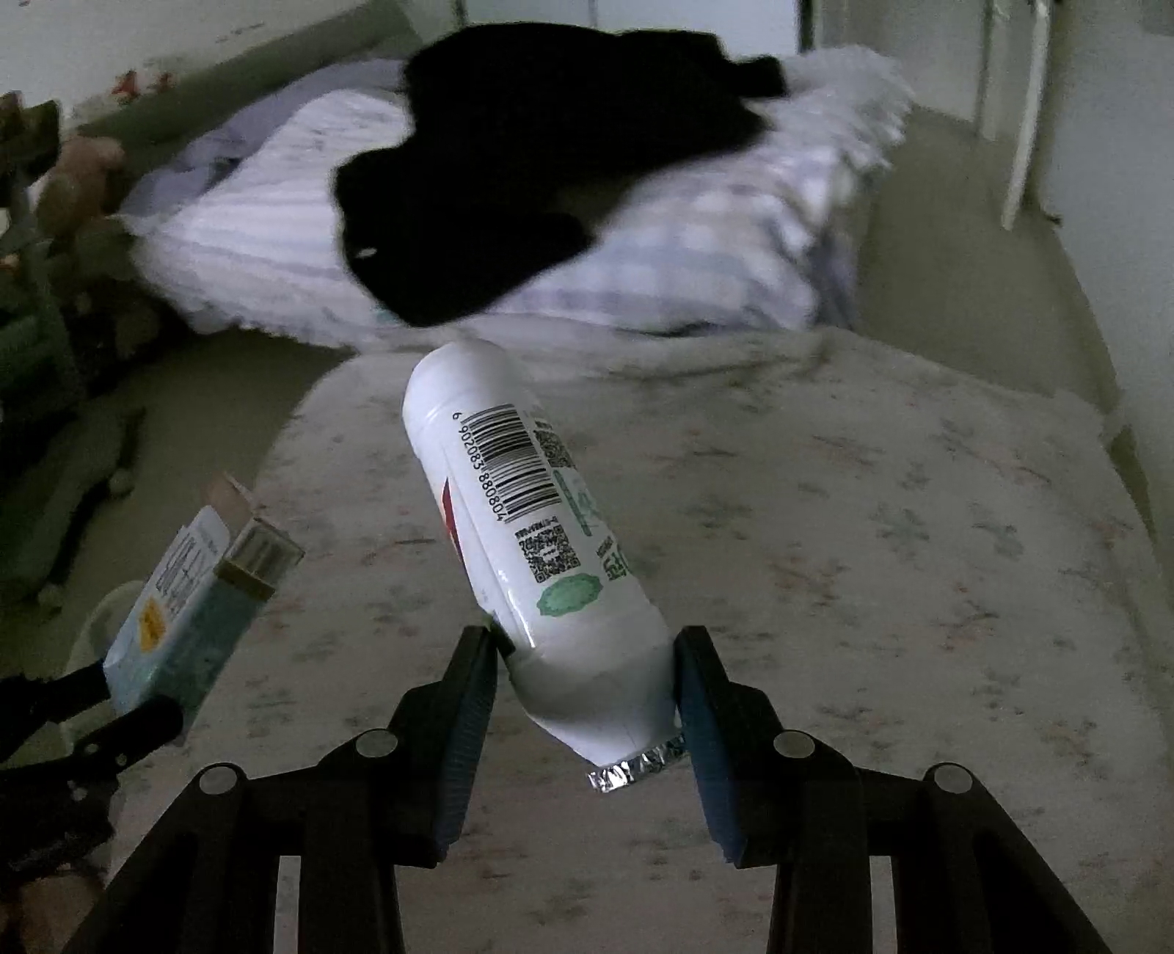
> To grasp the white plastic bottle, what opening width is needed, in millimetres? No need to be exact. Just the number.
36
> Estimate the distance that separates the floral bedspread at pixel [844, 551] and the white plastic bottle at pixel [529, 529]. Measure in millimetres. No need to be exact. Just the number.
256
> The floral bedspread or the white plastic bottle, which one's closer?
white plastic bottle
